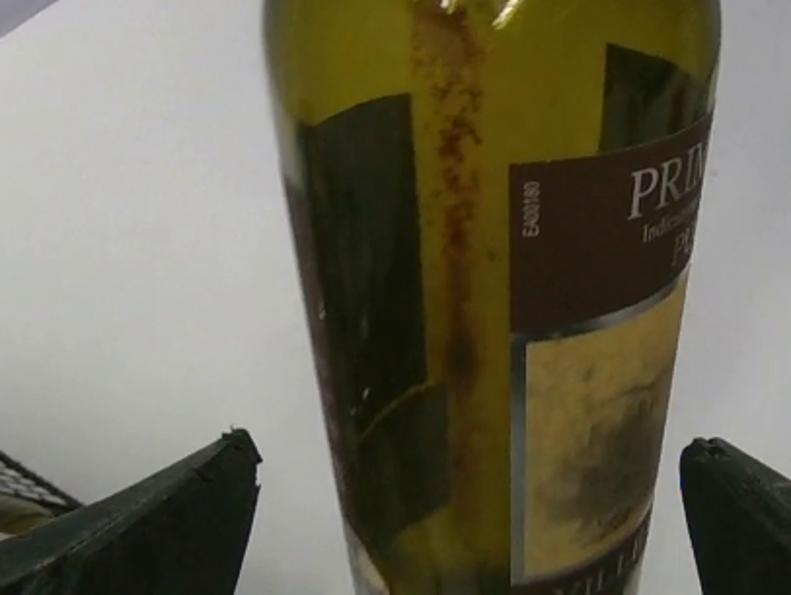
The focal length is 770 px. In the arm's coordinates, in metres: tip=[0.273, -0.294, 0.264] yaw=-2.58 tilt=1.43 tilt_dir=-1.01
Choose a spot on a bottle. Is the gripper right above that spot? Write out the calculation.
Bottle: at (491, 55)
Spot straight below the gripper: (471, 458)
Gap right in the image ≈ 0.000 m
Gap up in the image ≈ 0.023 m
Image right, in the arm's axes = (cos(yaw), sin(yaw)) = (cos(-2.58), sin(-2.58)) = (-0.846, -0.533)
Image up, in the arm's axes = (-sin(yaw), cos(yaw)) = (0.533, -0.846)
Move = gap right × image right + gap up × image up = 0.000 × (-0.846, -0.533) + 0.023 × (0.533, -0.846) = (0.012, -0.019) m
Goal = tip + move = (0.273, -0.294) + (0.012, -0.019) = (0.285, -0.313) m
Distance to move = √(0.012² + (-0.019)²) = 0.022 m
Lined up (within 0.02 m)? 0.022 ≥ 0.02, so no
